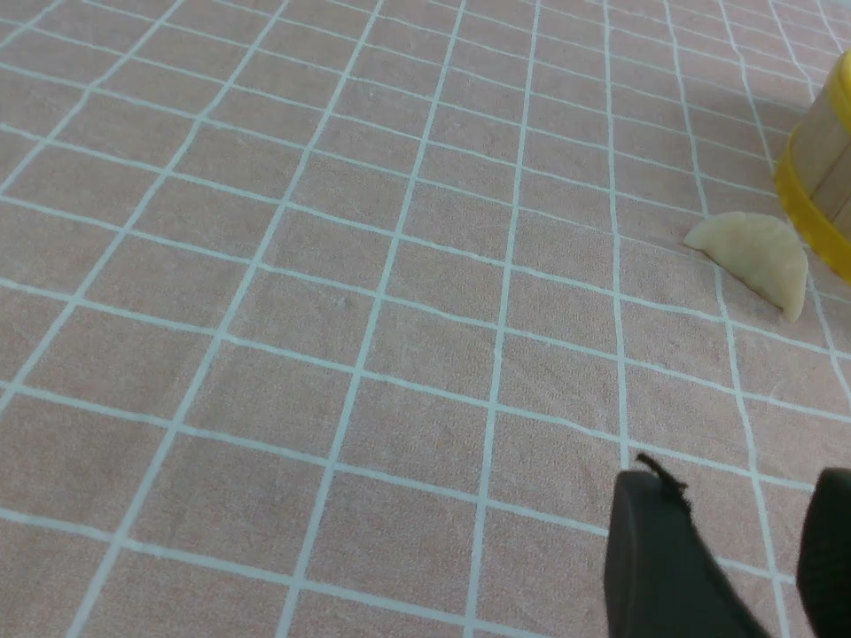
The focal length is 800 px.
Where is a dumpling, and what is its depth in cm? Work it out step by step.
Position in the image: (753, 260)
Opposite edges: (711, 215), (806, 285)
Span in pixels = sqrt((806 - 711)^2 + (285 - 215)^2) = 118 px
Real span: about 5.5 cm
Depth = focal length * real span / span in pixels = 800 * 5.5 / 118 = 37.3 cm
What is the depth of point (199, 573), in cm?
20.6
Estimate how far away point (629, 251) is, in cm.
36.6
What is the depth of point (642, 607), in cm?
8.5
